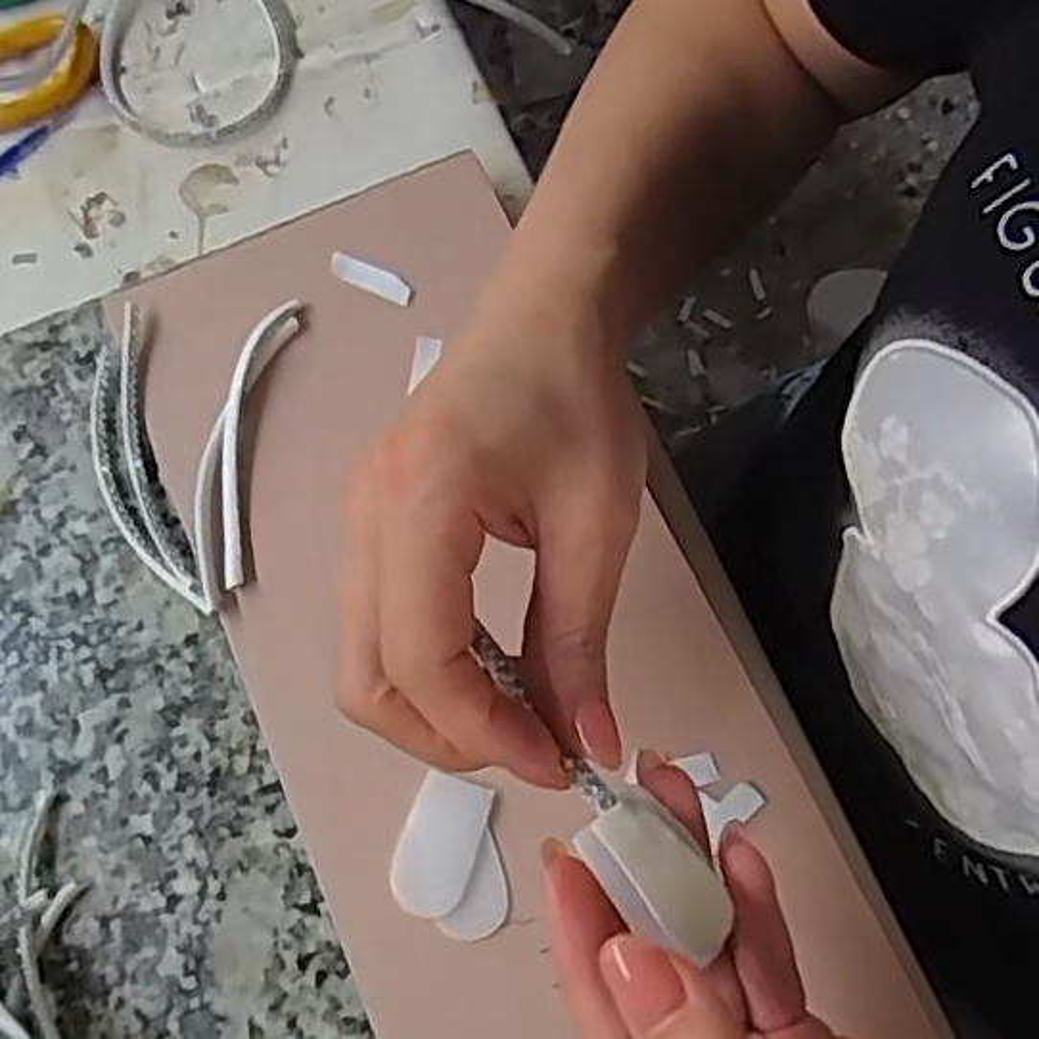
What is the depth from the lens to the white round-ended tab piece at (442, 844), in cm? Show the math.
Edge pixels: (463, 777), (416, 917)
Actual span across the line of sight ~ 4.8 cm
Span in pixels = sqrt((463 - 416)**2 + (917 - 777)**2) = 148 px
Focal length ~ 1080 px
Distance from the camera = focal length * actual span / span in pixels = 1080 * 4.8 / 148 = 35.0 cm
